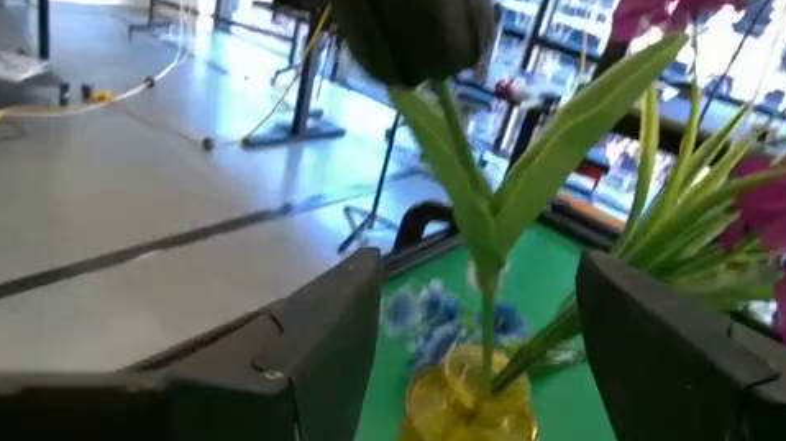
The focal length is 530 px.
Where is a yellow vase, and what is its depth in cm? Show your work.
Location: (460, 433)
Endpoints: (406, 406), (530, 406)
Size in pixels = 530 − 406 = 124 px
True size ≈ 6.5 cm
Distance = focal length × true size ÷ size in pixels = 530 × 6.5 ÷ 124 = 27.8 cm
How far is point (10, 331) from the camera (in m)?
1.365
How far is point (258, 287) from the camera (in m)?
1.808
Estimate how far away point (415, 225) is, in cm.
60.6
